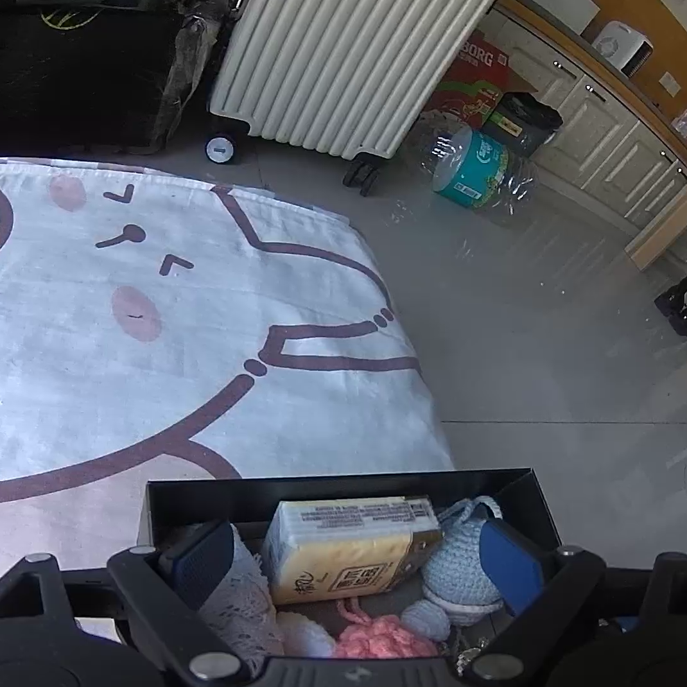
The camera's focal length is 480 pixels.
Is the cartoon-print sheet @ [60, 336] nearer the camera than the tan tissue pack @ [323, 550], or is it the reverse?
the tan tissue pack

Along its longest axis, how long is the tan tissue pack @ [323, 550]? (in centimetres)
~8.0 centimetres

